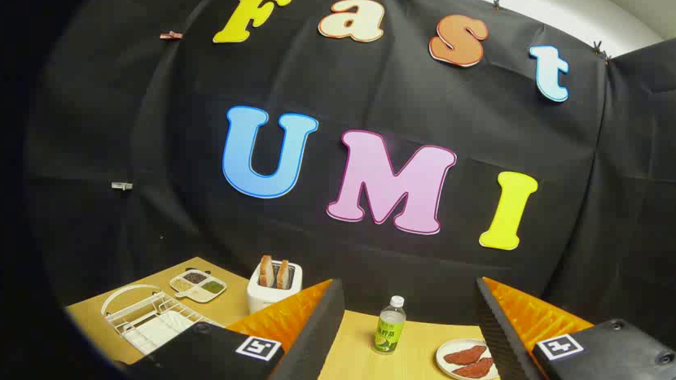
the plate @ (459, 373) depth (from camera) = 17.1 in
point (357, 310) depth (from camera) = 32.4 in
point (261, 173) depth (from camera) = 32.7 in
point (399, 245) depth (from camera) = 30.9 in
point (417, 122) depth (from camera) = 29.5 in
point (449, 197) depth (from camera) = 29.7 in
